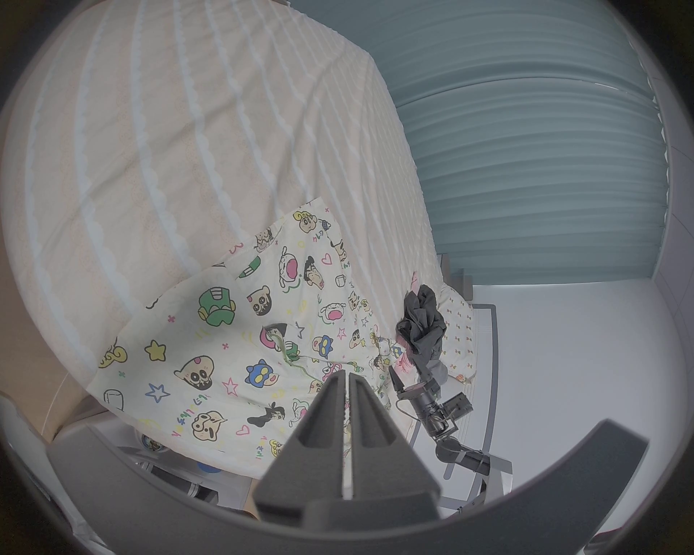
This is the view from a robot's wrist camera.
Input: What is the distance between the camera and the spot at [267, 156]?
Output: 24.7 cm
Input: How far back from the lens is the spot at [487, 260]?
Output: 150.0 cm
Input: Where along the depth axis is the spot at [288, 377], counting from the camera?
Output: 27.1 cm
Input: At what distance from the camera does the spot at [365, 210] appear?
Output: 48.6 cm
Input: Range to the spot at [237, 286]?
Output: 19.4 cm
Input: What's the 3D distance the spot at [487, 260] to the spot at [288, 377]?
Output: 190.8 cm
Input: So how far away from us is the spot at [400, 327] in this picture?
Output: 62.9 cm
